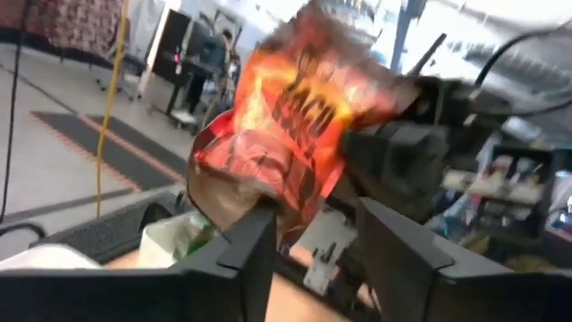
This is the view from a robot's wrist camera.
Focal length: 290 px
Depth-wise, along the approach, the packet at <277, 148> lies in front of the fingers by 0.016 metres.
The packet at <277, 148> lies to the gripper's left.
